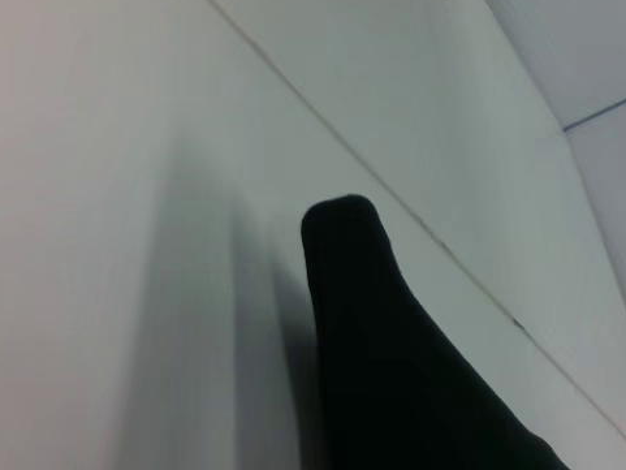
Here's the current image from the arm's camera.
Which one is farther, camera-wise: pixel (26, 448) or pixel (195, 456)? Pixel (195, 456)
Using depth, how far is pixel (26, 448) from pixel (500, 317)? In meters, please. Approx. 0.379 meters
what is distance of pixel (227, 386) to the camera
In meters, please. Approx. 0.224 meters
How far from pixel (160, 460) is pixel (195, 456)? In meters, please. Approx. 0.013 meters
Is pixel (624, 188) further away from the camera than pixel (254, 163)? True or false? True
